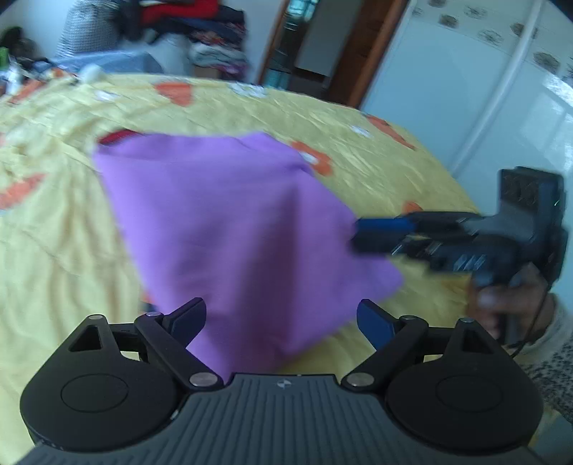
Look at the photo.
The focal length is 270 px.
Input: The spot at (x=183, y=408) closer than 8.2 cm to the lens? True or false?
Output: true
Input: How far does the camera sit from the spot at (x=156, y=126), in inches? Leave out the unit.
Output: 14.4
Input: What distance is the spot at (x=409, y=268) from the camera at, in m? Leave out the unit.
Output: 0.315
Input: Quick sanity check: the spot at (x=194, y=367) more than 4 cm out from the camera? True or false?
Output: true
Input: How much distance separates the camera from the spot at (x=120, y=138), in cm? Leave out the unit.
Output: 29.0
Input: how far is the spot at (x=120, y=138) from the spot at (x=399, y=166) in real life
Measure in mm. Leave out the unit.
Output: 524
